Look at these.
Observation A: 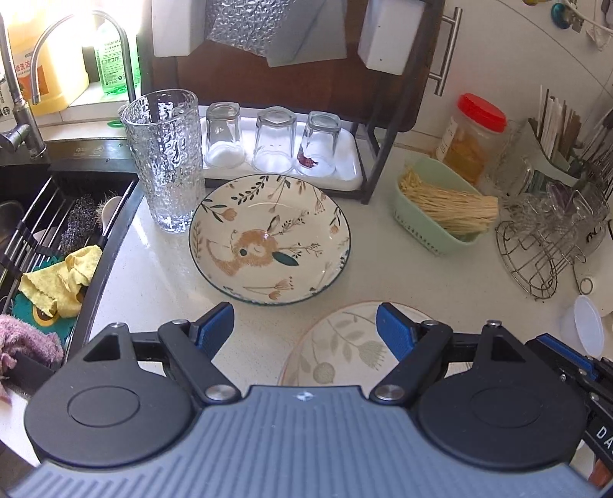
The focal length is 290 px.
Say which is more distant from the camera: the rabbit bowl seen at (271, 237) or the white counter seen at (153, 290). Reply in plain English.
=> Of the rabbit bowl seen at (271, 237) and the white counter seen at (153, 290), the more distant from the viewpoint is the rabbit bowl.
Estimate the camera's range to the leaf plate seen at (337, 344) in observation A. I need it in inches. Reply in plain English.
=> The camera's distance to the leaf plate seen at (337, 344) in observation A comes out to 9.7 inches.
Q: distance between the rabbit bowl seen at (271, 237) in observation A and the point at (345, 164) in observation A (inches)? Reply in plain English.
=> The estimated distance from the point at (345, 164) in observation A to the rabbit bowl seen at (271, 237) in observation A is 6.6 inches.
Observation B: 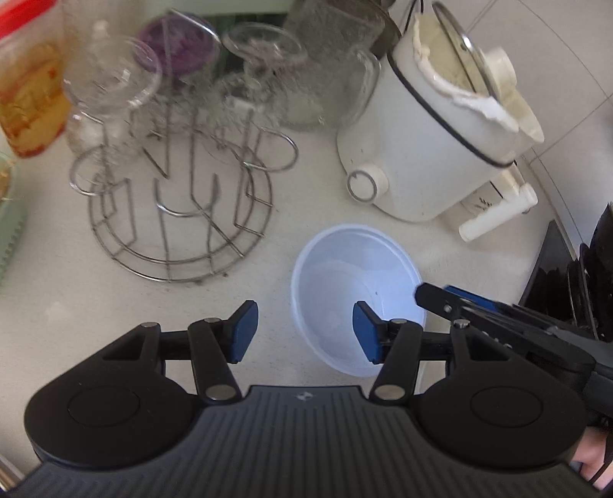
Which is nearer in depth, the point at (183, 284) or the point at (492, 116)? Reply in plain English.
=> Of the point at (183, 284) and the point at (492, 116), the lower depth value goes to the point at (492, 116).
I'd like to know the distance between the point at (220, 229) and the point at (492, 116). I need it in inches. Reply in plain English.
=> In the real scene, the point at (220, 229) and the point at (492, 116) are separated by 9.0 inches, point to point.
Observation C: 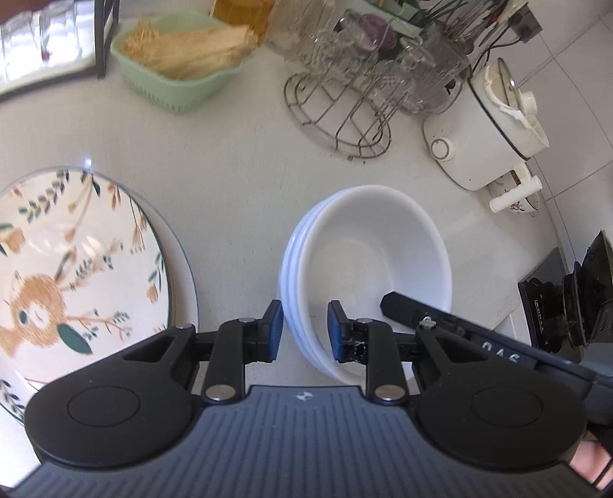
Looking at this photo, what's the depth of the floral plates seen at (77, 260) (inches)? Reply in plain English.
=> From the lens, the floral plates seen at (77, 260) are about 6.1 inches away.
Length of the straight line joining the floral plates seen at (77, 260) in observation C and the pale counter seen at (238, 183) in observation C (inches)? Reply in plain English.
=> distance from the floral plates seen at (77, 260) in observation C to the pale counter seen at (238, 183) in observation C is roughly 6.4 inches
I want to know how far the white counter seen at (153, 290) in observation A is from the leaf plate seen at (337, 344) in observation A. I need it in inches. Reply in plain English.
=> Measured point to point, the white counter seen at (153, 290) in observation A and the leaf plate seen at (337, 344) in observation A are 8.0 inches apart.
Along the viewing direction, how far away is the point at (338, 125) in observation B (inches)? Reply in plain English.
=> The point at (338, 125) in observation B lies at roughly 12.7 inches from the camera.
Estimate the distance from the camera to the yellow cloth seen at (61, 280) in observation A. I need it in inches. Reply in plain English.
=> The z-distance from the camera to the yellow cloth seen at (61, 280) in observation A is 11.8 inches.
